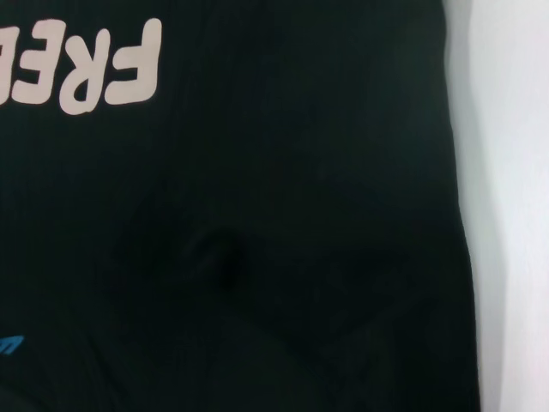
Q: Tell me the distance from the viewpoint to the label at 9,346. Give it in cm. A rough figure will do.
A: 28 cm
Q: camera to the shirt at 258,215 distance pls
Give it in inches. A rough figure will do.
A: 9 in
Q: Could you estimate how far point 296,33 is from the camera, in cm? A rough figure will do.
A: 25 cm
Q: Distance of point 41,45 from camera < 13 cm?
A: No
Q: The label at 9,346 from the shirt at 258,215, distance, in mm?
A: 161 mm
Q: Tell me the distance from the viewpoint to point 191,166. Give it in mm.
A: 258 mm
